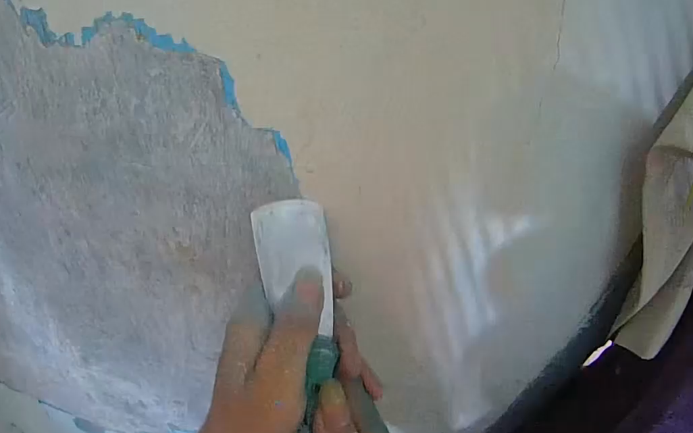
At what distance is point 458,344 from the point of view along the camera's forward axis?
0.31 metres

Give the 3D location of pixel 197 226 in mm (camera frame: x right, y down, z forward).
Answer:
(-91, 6, 245)

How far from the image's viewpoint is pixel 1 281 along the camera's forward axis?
0.30m

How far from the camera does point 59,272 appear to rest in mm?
283

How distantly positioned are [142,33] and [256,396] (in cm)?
18.8

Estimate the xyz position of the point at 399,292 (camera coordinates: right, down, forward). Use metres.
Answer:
(0.036, 0.048, 0.268)

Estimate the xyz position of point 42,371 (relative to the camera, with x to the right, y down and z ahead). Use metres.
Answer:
(-0.397, 0.212, 0.418)

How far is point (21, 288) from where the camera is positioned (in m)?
0.30

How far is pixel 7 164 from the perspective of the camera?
215 millimetres

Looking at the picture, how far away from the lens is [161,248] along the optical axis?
25.8 centimetres

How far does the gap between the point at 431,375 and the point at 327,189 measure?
0.678 feet

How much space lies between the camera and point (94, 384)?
41.4 cm

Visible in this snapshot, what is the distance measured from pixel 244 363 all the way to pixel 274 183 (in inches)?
3.79

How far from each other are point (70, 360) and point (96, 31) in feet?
1.29

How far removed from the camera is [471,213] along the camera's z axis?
0.23 m

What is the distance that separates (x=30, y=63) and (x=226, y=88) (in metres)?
0.12

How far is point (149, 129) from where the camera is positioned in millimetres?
203
